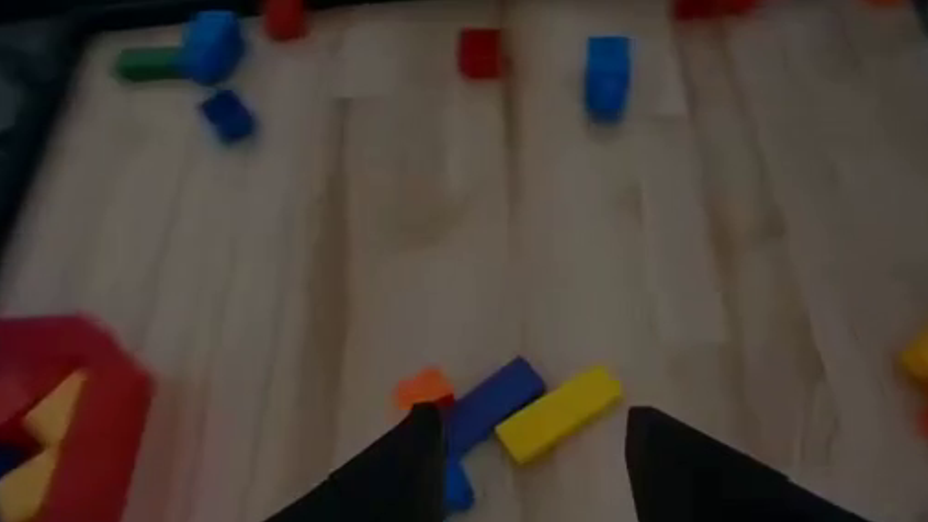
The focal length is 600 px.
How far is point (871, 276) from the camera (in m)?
0.378
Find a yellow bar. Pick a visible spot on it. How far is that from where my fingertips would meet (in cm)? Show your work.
Where the fingertips would meet: at (546, 438), depth ≈ 11.0 cm
Yellow bar: at (559, 416), depth ≈ 34.1 cm
Forward = object depth − fingertip depth = 34.1 − 11.0 = 23.1 cm
Right of the fingertips ≈ 2.9 cm
Down from the fingertips ≈ 2.8 cm
Total distance = √(forward² + right² + down²) = √(23.1² + 2.9² + 2.8²) = 23.4 cm
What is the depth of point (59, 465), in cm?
30.1
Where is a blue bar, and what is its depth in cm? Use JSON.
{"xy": [497, 401], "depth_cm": 34.9}
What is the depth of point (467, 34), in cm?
47.2
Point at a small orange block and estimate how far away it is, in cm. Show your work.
Location: (423, 388)
Opposite edges: (396, 392), (452, 384)
Size in the image = √((452 − 396)² + (392 − 384)²) = 57 px
True size ≈ 3.3 cm
Depth = focal length × true size / size in the image = 600 × 3.3 / 57 = 34.7 cm
